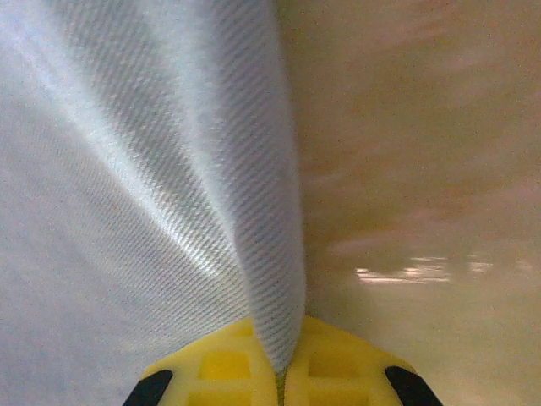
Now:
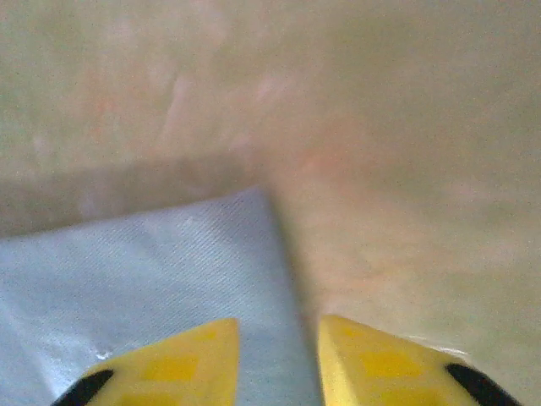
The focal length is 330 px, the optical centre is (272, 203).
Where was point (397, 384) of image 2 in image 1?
on the gripper
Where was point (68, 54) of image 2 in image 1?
out of view
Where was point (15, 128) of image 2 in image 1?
out of view
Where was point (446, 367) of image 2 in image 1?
on the gripper
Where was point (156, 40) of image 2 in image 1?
out of view
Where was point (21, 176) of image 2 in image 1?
out of view
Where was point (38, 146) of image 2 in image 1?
out of view
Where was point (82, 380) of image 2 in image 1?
on the gripper
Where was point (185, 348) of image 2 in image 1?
on the gripper
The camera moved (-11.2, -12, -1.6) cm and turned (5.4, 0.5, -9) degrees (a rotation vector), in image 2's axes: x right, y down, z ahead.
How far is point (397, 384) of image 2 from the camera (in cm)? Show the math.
Match in image 1: it moves with the camera, so can't triangulate
Estimated depth ≈ 5.9 cm
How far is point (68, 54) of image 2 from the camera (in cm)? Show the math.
Match in image 1: out of view, so can't triangulate
Estimated depth ≈ 15.8 cm
